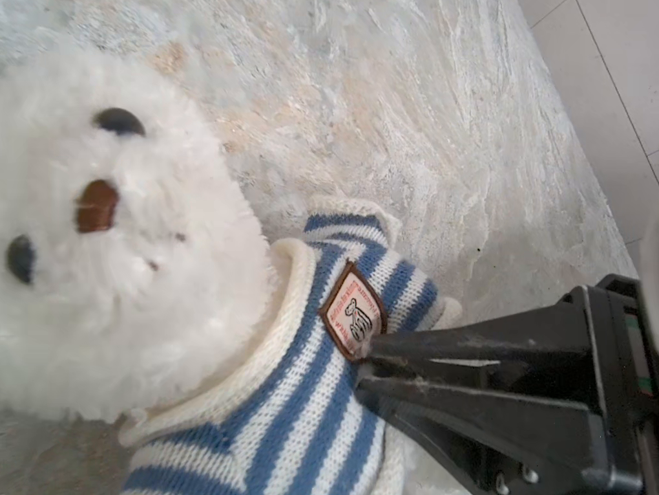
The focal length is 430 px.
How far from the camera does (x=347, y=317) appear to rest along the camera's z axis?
0.17 metres

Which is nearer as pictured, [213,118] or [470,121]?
[213,118]

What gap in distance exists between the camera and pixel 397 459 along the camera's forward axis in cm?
17.2

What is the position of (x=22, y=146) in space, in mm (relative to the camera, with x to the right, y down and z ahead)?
(-88, -27, 124)

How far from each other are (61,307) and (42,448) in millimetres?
89

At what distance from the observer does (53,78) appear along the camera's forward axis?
13.2cm

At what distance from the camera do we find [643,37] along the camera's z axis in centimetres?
60.0

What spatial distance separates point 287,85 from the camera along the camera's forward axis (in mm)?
323

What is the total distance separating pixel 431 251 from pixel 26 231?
0.955ft

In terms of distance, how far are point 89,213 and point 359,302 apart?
10.4cm

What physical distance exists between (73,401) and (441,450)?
0.14 m

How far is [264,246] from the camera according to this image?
16.8cm

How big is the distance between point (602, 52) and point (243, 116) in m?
0.58

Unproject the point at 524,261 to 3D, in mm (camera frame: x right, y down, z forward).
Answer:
(193, 15, 437)

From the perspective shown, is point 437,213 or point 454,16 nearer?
point 437,213

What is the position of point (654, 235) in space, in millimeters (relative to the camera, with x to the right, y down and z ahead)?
(70, -2, 97)

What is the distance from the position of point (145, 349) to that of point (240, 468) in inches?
1.93

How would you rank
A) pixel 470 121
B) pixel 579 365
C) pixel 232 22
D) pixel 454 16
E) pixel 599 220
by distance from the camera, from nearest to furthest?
pixel 579 365 → pixel 232 22 → pixel 470 121 → pixel 454 16 → pixel 599 220

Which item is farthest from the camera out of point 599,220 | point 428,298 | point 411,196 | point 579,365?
point 599,220

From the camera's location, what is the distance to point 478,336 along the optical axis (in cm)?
15.7

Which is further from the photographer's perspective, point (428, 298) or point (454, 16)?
point (454, 16)

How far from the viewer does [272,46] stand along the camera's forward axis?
32.7 cm

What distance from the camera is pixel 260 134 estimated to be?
29.2 centimetres
